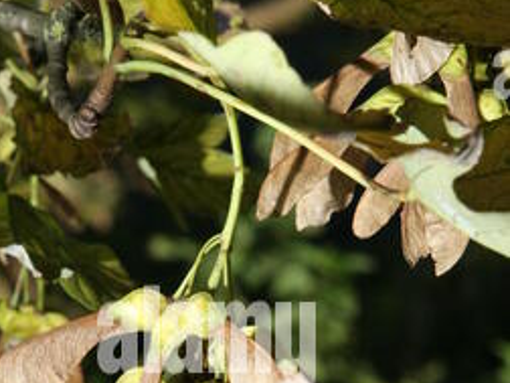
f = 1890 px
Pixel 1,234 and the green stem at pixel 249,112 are 12 centimeters apart.
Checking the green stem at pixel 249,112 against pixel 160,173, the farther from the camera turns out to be pixel 160,173.
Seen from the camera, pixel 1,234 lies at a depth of 56 centimeters.
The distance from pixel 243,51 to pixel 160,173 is 24 centimeters.
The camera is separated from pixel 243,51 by 43 centimeters.
